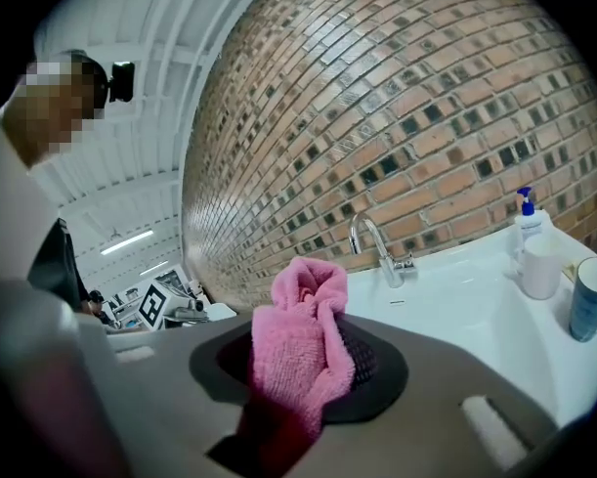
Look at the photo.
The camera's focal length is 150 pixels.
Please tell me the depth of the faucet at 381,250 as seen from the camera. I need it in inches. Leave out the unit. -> 15.4
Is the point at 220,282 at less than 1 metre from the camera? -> no
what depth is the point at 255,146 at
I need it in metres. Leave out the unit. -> 0.639
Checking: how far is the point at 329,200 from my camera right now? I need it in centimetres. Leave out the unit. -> 51.9
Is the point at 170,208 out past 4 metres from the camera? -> no
